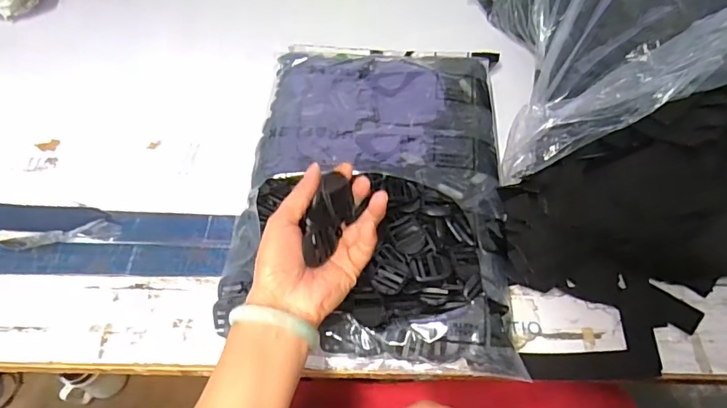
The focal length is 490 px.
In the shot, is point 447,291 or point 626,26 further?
point 626,26

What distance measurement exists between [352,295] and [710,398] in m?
0.53

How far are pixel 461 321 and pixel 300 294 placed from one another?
0.477 feet

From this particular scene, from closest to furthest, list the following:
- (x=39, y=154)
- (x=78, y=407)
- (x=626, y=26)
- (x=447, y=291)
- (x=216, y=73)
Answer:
(x=447, y=291), (x=626, y=26), (x=39, y=154), (x=216, y=73), (x=78, y=407)

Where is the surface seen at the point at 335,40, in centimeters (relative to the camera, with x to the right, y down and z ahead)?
(-5.0, -29.6, 88.6)

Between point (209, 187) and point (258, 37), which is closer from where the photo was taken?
point (209, 187)

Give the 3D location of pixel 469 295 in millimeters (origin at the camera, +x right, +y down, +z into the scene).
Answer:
(94, 81, 431)

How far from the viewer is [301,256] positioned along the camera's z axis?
378mm

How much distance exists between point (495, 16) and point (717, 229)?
0.38 meters

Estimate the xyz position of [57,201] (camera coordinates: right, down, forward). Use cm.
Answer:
(-34.6, -0.2, 55.3)

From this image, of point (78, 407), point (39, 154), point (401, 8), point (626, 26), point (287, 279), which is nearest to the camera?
point (287, 279)

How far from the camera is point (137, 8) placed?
32.20 inches

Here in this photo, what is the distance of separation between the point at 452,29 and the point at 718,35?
0.45m

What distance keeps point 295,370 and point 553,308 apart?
25.7 cm

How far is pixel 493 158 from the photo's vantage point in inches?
20.67

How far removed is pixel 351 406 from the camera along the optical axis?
0.55 metres

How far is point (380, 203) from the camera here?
0.39 metres

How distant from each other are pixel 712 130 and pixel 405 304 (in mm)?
344

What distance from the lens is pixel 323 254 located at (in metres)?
0.40

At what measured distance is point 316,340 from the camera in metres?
0.37

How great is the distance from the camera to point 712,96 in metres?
0.48

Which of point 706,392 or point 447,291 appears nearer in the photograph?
point 447,291

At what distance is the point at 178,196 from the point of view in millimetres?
554
